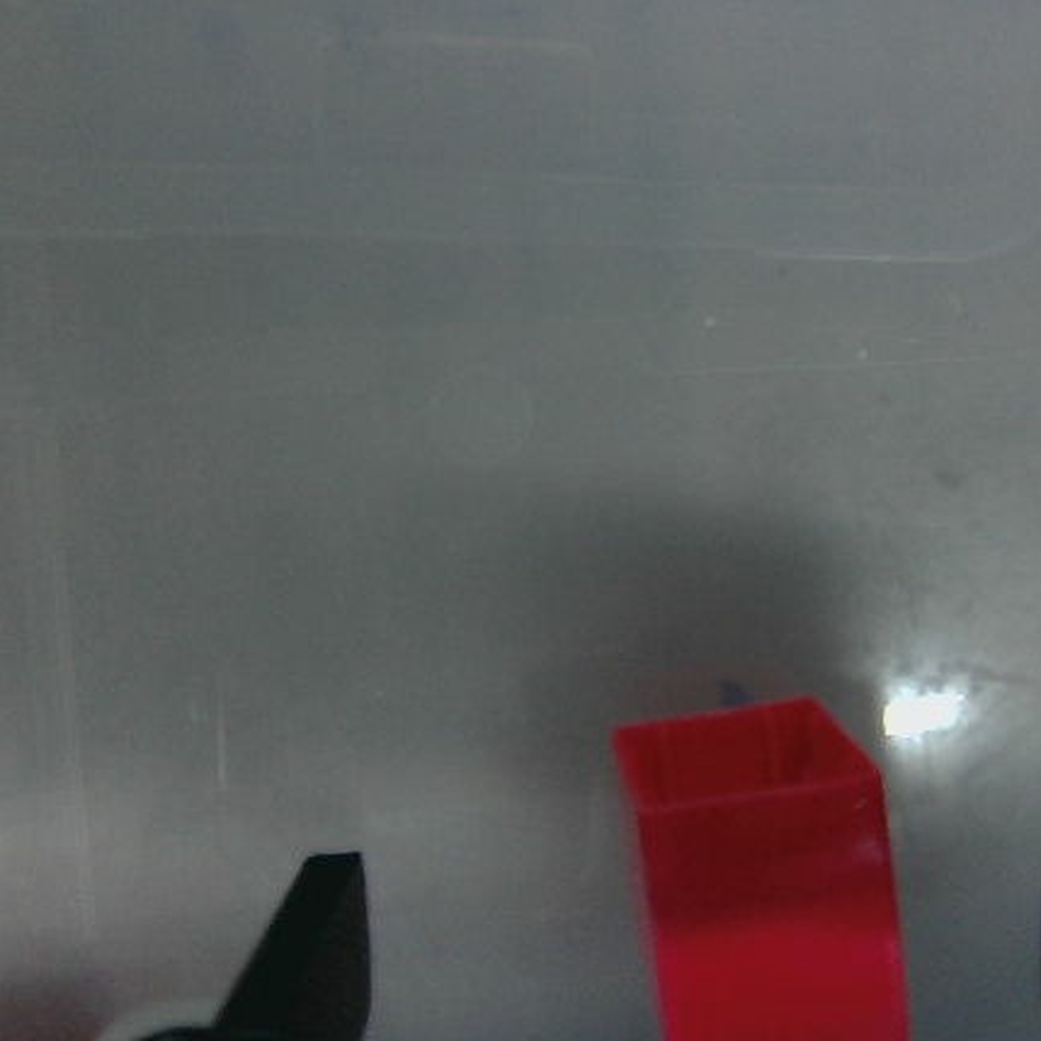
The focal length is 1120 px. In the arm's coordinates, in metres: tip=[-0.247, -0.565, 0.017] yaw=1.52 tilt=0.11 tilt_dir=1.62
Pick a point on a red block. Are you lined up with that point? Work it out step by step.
Red block: pixel (763, 884)
Going straight down, the gripper lands at: (711, 866)
Error right in the picture ~ 0.002 m
Error up in the picture ~ 0.009 m
Picture right, in the arm's axes = (cos(yaw), sin(yaw)) = (cos(1.52), sin(1.52)) = (0.051, 0.999)
Picture up, in the arm's axes = (-sin(yaw), cos(yaw)) = (-0.999, 0.051)
Move = error right * picture right + error up * picture up = 0.002 * (0.051, 0.999) + 0.009 * (-0.999, 0.051) = (-0.009, 0.002) m
New position = tip + move = (-0.247, -0.565) + (-0.009, 0.002) = (-0.256, -0.563) m
Length of the move = sqrt((-0.009)**2 + 0.002**2) = 0.009 m
Lined up (within 0.02 m)? 0.009 < 0.02, so yes
